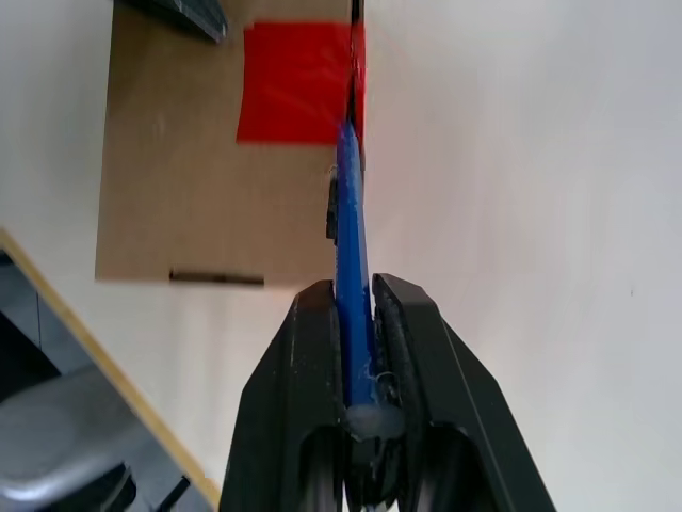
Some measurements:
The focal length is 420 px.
The point at [210, 220] sits deeper in the scene than the point at [402, 428], by 0.083m.
Seen from the camera, the point at [485, 397] lies at a depth of 0.061m.
Measured point to point, the point at [402, 428] and the point at [340, 330] are 0.020m apart.
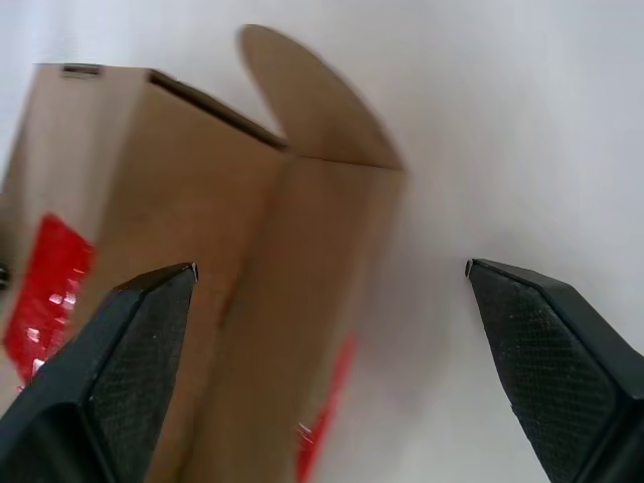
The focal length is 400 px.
The point at [21, 344] sits deeper in the scene than the point at [150, 352], by 0.051m.
Seen from the camera, the point at [432, 131] lies at a depth of 0.112m.
Measured point to point, the point at [21, 344] and the point at [576, 333] are 0.148m apart.
